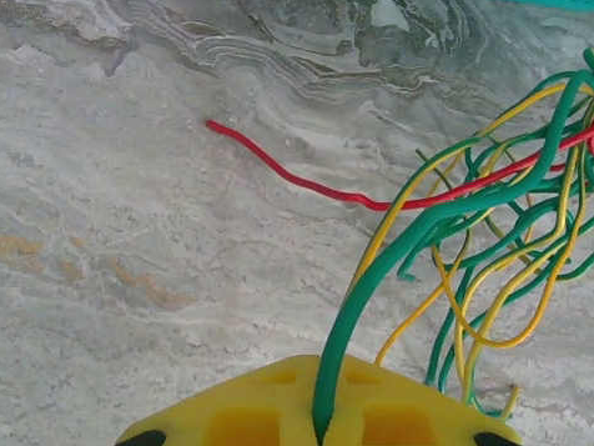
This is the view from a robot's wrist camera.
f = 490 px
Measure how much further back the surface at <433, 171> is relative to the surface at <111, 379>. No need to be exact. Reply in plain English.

Relative to the camera, the surface at <433, 171> is deeper than the surface at <111, 379> by 6 cm.

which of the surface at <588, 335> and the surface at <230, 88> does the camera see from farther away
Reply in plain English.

Comparing how far the surface at <588, 335> and the surface at <230, 88> are from the camera, the farther is the surface at <588, 335>.

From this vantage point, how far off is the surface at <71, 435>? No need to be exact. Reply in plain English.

The surface at <71, 435> appears at a camera distance of 16 cm.

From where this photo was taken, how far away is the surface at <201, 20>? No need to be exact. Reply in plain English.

From the look of it, the surface at <201, 20> is 20 cm from the camera.

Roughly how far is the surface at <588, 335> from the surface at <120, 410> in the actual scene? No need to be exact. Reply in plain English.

Going straight from the surface at <588, 335> to the surface at <120, 410> covers 23 cm.

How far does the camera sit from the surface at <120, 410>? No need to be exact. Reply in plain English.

The surface at <120, 410> has a depth from the camera of 17 cm.

